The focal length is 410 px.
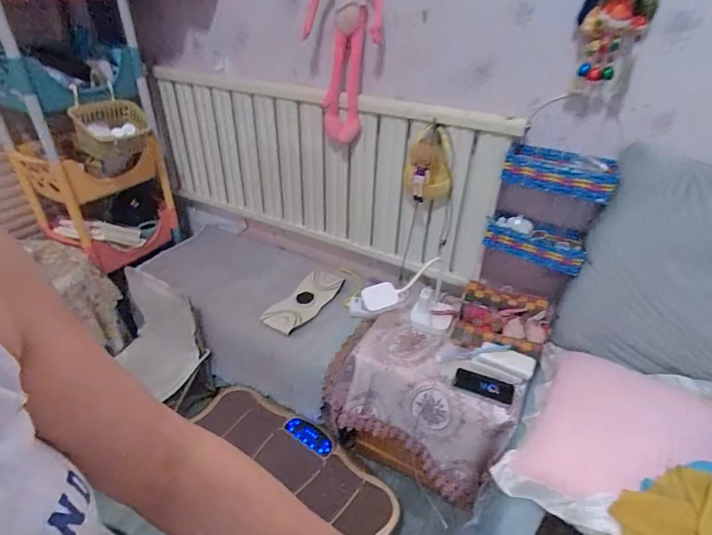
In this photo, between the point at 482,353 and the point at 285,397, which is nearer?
the point at 482,353

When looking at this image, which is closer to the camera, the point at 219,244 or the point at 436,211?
the point at 436,211

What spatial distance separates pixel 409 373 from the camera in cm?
109.5

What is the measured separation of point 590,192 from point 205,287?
4.608ft

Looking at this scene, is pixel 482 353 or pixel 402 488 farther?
pixel 402 488

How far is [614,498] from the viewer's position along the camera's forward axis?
2.464ft

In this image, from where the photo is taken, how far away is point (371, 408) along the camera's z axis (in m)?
1.196

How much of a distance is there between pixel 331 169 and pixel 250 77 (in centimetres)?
34.1

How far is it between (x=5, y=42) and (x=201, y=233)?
859mm

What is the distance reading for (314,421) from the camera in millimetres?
1338

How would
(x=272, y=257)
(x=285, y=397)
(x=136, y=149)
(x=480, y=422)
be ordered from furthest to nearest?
(x=272, y=257)
(x=285, y=397)
(x=136, y=149)
(x=480, y=422)

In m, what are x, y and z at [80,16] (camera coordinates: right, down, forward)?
(-0.737, -0.671, 1.093)

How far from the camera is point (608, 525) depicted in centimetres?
72.0

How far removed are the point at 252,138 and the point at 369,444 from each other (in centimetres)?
103.2

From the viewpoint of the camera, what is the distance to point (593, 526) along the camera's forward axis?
73.0 cm

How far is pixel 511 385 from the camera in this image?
104.6 centimetres

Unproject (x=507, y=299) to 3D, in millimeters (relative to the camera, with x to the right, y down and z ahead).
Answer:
(434, 91, 1174)

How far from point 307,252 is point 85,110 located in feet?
2.664

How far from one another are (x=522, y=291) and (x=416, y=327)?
12.78 inches

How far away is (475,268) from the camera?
1.292m

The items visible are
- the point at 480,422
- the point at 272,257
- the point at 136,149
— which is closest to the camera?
the point at 480,422

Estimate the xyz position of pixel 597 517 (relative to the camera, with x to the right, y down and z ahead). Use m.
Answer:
(0.435, 0.451, 0.737)

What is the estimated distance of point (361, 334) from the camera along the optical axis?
1285 millimetres
